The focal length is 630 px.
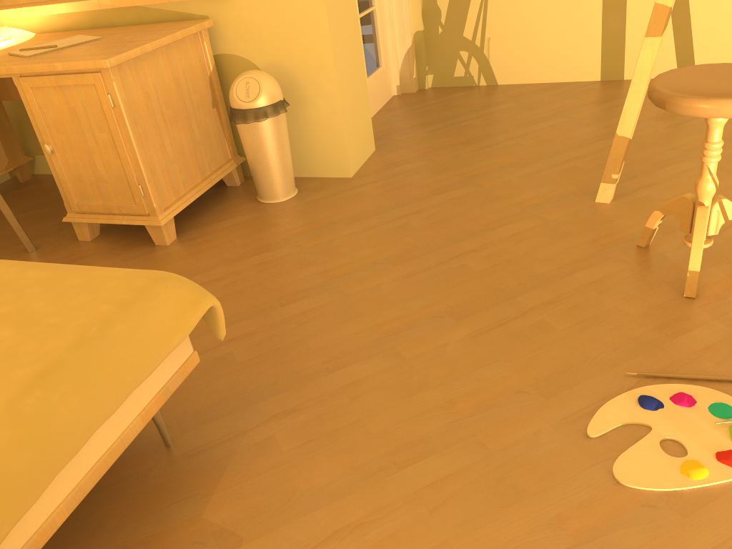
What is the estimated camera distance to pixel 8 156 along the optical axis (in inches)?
129

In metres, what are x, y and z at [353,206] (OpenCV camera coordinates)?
(-0.05, -0.27, 2.57)

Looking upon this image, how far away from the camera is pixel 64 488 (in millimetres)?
1152

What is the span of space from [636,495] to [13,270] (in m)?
1.45

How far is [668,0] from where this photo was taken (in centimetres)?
199

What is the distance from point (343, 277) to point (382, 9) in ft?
7.09

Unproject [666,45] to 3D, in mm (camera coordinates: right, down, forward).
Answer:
(1613, -1230, 3402)

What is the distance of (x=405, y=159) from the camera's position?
116 inches

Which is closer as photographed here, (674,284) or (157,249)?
(674,284)

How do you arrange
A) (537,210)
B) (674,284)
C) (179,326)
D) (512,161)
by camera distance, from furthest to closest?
(512,161)
(537,210)
(674,284)
(179,326)

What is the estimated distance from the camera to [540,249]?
6.86ft

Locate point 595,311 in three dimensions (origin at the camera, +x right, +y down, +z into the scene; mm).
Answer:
(640, 103, 1767)

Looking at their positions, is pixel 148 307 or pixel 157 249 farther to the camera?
pixel 157 249

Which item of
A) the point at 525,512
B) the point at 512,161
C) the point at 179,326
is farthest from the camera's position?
the point at 512,161

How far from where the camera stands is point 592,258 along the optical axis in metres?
2.00

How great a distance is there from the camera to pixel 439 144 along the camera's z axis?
10.1ft

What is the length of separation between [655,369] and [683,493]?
373mm

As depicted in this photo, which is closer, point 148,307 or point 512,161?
point 148,307

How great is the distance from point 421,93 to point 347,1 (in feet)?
4.13

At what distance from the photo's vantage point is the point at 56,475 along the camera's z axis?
113 centimetres

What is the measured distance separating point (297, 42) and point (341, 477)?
6.12 ft

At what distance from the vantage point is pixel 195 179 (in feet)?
8.73

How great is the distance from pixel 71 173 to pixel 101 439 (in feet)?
5.09
